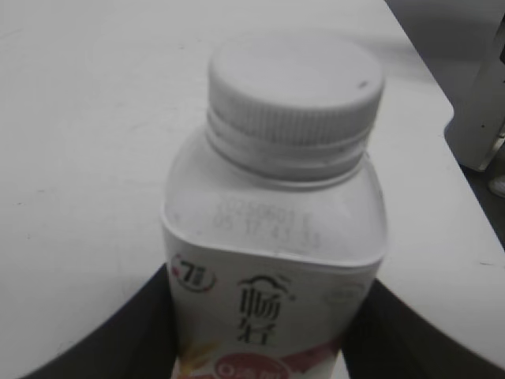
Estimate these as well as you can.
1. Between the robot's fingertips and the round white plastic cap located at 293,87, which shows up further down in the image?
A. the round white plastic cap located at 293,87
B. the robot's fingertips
B
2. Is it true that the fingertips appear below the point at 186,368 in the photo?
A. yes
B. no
B
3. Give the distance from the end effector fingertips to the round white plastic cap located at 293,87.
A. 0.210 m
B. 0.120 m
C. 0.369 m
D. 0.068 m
D
